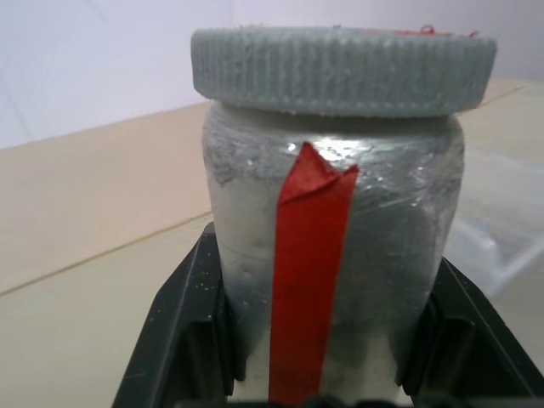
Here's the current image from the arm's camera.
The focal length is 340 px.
[INFO] range to the point at (27, 98): 19 inches.
[INFO] range to the point at (13, 116): 18 inches.
[INFO] range to the point at (249, 181): 2 inches.
[INFO] real distance the point at (345, 387) to the point at (241, 316): 1 inch.
